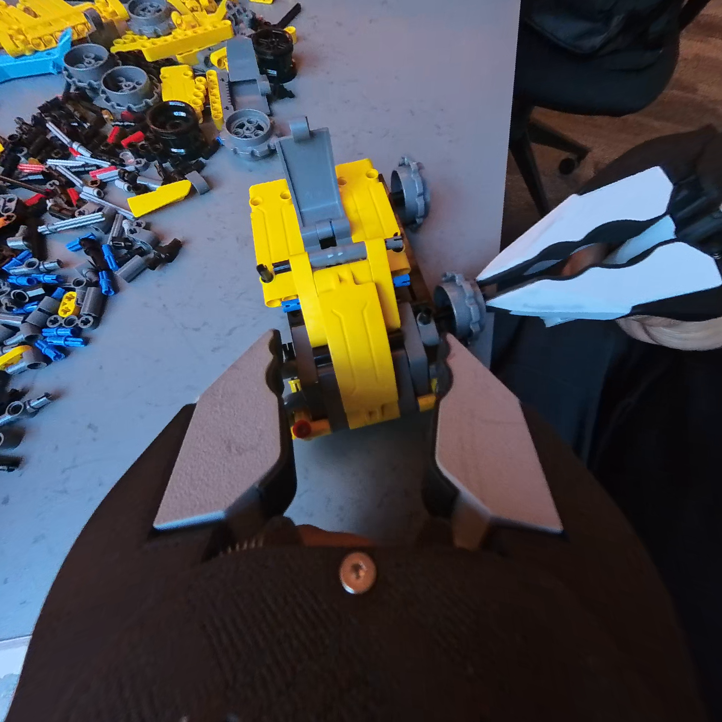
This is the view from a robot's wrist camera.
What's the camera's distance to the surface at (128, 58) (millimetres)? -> 229
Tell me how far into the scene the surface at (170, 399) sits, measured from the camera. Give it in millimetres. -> 154
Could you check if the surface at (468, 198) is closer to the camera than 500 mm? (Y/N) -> Y
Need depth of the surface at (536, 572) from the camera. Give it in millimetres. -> 52
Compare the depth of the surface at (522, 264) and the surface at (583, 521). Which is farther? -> surface at (522, 264)
